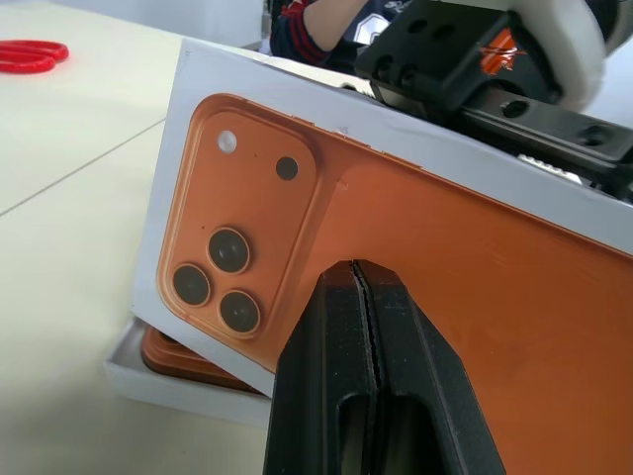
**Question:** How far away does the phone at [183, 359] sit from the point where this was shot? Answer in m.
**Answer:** 0.144m

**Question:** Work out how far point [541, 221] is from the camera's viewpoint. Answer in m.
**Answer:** 0.087m

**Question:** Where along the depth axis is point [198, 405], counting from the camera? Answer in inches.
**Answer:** 5.8in

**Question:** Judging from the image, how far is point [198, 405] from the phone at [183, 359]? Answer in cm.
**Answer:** 2.0cm

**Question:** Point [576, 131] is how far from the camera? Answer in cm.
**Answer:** 8.7cm

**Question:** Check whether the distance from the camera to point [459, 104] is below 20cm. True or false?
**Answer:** true

